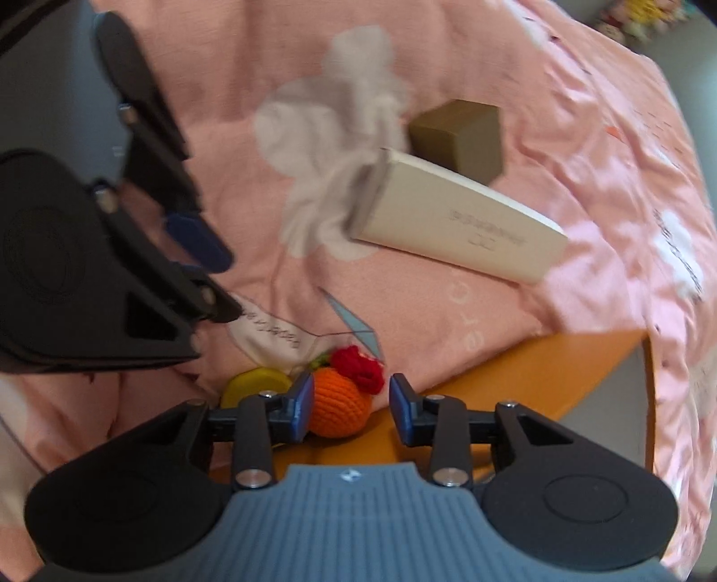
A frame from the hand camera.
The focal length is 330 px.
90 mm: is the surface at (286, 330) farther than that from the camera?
Yep

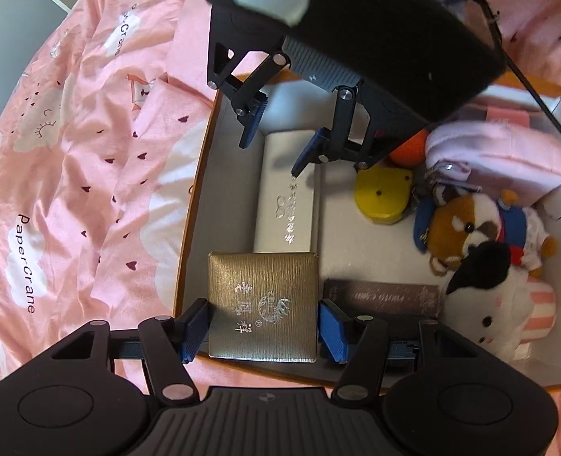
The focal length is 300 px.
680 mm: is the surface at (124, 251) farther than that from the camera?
Nope

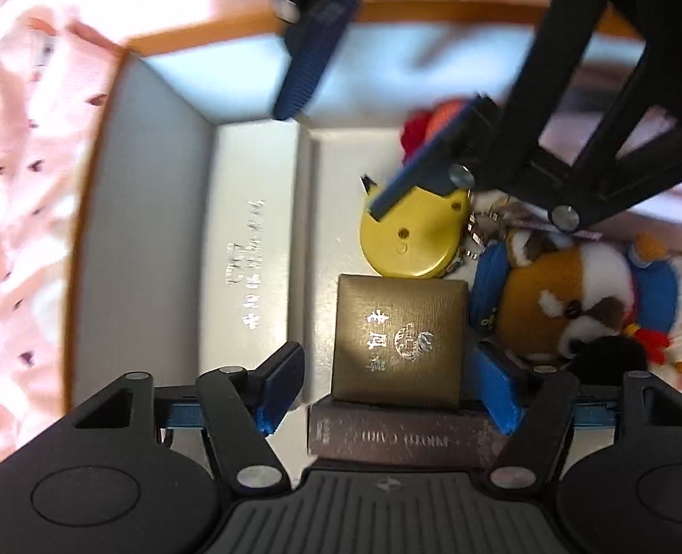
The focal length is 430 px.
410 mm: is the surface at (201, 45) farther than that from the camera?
Nope

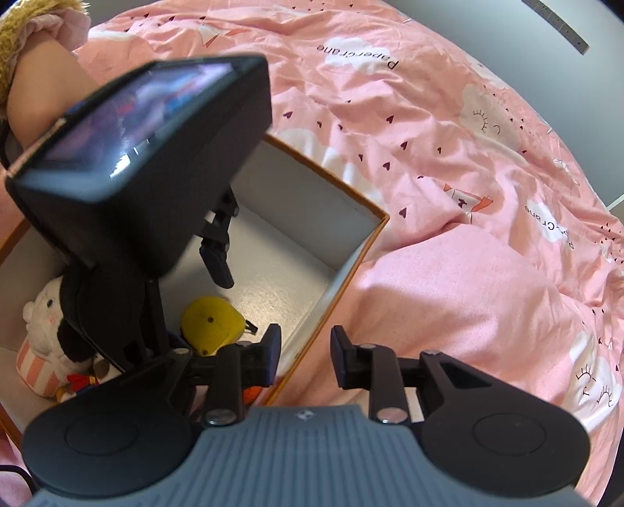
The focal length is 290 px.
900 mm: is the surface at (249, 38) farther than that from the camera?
Nope

